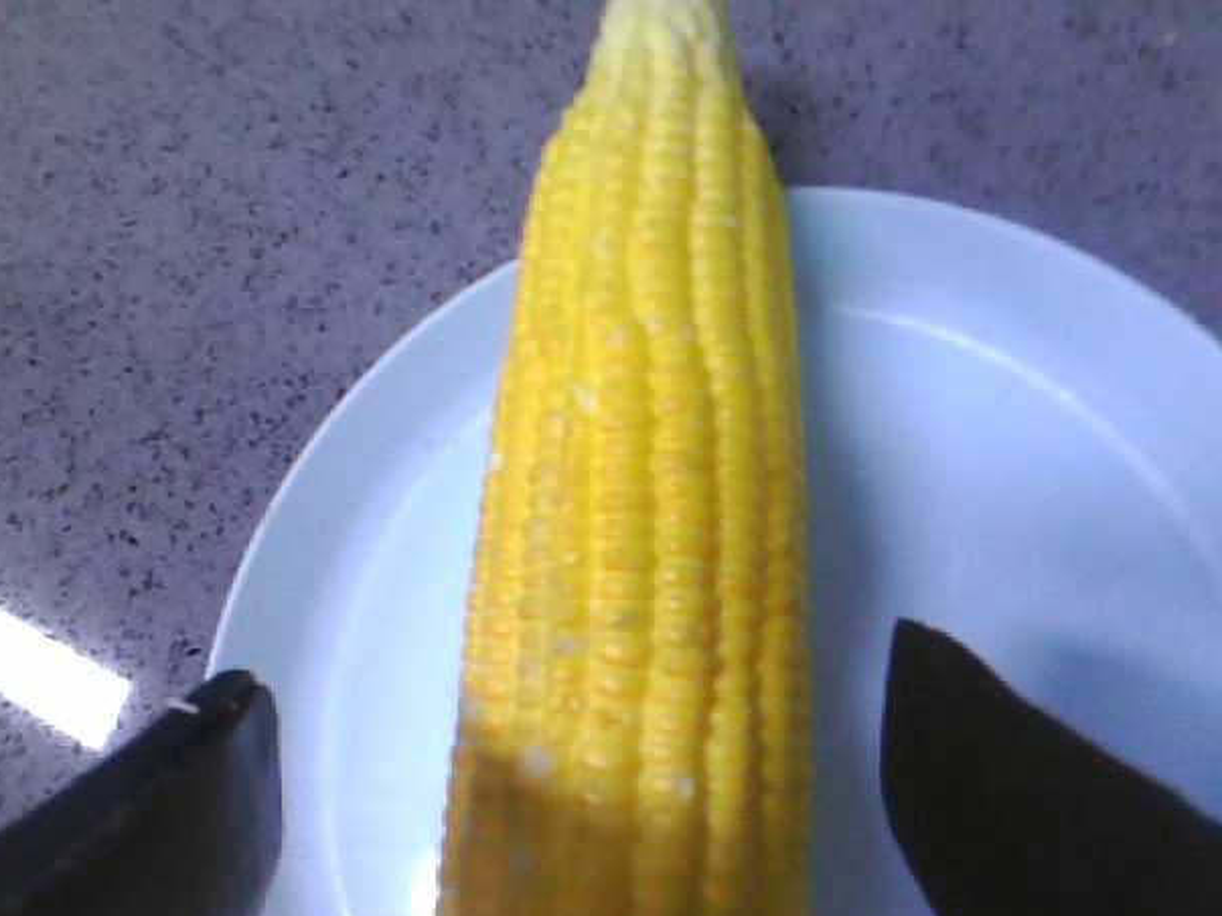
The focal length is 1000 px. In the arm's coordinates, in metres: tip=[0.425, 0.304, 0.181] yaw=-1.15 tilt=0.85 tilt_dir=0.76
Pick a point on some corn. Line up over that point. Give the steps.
Corn: at (635, 509)
Where the gripper would land: (616, 746)
Offset right in the image ≈ 0.005 m
Offset up in the image ≈ 0.028 m
Image right, in the arm's axes = (cos(yaw), sin(yaw)) = (cos(-1.15), sin(-1.15)) = (0.408, -0.913)
Image up, in the arm's axes = (-sin(yaw), cos(yaw)) = (0.913, 0.408)
Move = offset right × image right + offset up × image up = 0.005 × (0.408, -0.913) + 0.028 × (0.913, 0.408) = (0.028, 0.007) m
Goal = tip + move = (0.425, 0.304) + (0.028, 0.007) = (0.453, 0.311) m
Distance to move = √(0.028² + 0.007²) = 0.029 m
Lined up already (within 0.02 m)? 0.029 ≥ 0.02, so no
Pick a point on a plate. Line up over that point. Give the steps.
Plate: at (979, 406)
Where the gripper would land: (616, 746)
Offset right in the image ≈ 0.050 m
Offset up in the image ≈ 0.059 m
Image right, in the arm's axes = (cos(yaw), sin(yaw)) = (cos(-1.15), sin(-1.15)) = (0.408, -0.913)
Image up, in the arm's axes = (-sin(yaw), cos(yaw)) = (0.913, 0.408)
Move = offset right × image right + offset up × image up = 0.050 × (0.408, -0.913) + 0.059 × (0.913, 0.408) = (0.074, -0.022) m
Goal = tip + move = (0.425, 0.304) + (0.074, -0.022) = (0.499, 0.282) m
Distance to move = √(0.074² + (-0.022)²) = 0.077 m
Lined up already (within 0.02 m)? 0.077 ≥ 0.02, so no
